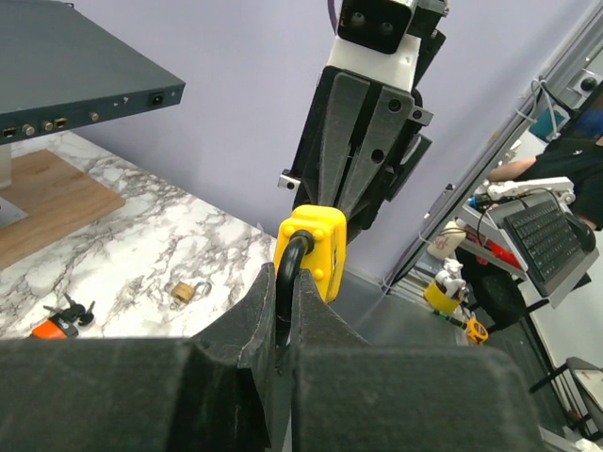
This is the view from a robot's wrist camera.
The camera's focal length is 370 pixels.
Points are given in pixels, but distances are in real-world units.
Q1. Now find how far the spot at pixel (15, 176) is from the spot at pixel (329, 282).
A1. Roughly 81.4cm.

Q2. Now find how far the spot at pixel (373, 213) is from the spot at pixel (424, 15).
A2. Roughly 12.7cm.

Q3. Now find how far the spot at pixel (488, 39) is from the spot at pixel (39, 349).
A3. Roughly 81.7cm.

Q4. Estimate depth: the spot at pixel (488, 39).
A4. About 67.0cm from the camera.

